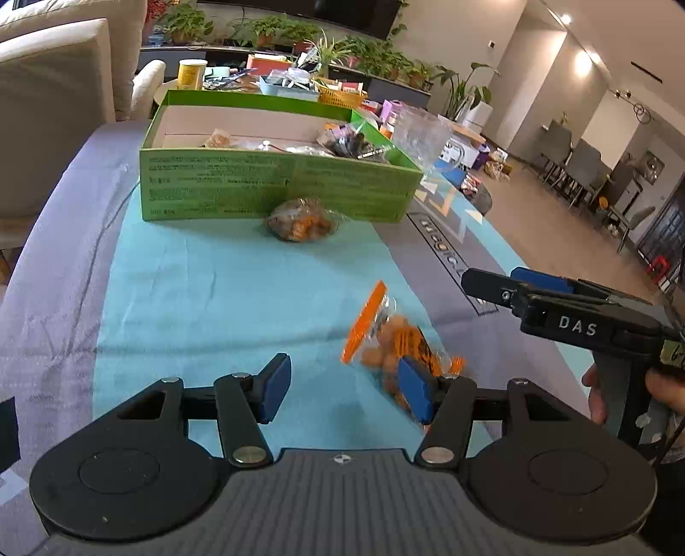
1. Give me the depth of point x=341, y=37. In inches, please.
80.8 in
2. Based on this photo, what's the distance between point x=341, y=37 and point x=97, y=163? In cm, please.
261.7 cm
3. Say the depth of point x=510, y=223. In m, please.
2.063 m
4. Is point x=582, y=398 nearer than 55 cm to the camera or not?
yes
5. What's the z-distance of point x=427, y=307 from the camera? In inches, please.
10.8 in
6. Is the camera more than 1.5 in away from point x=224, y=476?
yes
